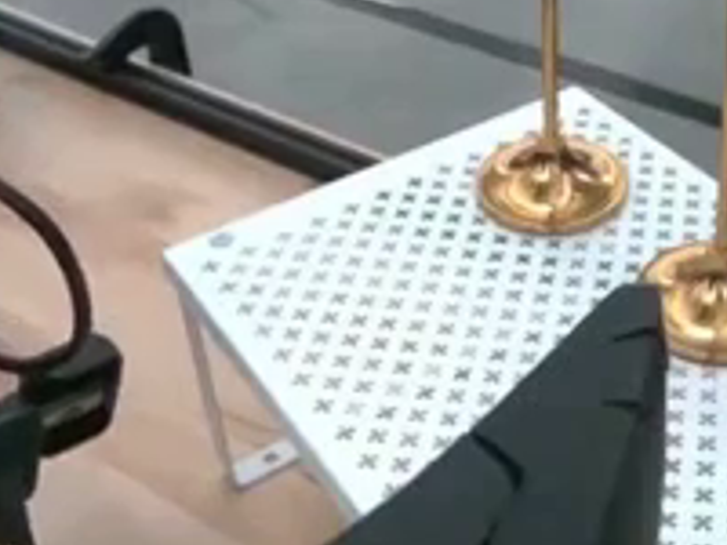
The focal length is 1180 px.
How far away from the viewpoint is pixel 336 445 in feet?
1.37

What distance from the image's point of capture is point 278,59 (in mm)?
2446

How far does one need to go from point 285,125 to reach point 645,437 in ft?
2.38

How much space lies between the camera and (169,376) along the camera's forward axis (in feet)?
2.12

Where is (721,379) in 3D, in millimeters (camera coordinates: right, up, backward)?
(130, -40, -418)

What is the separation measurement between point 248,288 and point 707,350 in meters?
0.18

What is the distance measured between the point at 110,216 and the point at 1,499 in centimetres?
30.7

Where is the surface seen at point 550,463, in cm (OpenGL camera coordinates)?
(1.1, -1.1, -7.2)

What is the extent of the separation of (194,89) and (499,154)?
381 millimetres

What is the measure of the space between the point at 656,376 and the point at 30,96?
844 mm

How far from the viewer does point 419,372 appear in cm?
44.0

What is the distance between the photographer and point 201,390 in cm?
58.9

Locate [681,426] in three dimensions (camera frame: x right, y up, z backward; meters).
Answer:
(0.111, -0.054, -0.405)

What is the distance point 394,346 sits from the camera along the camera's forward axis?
0.45 meters

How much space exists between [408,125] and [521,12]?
478 millimetres

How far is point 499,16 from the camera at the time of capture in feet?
8.19

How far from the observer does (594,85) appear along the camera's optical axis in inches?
90.27

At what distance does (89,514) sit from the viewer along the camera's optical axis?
585 mm
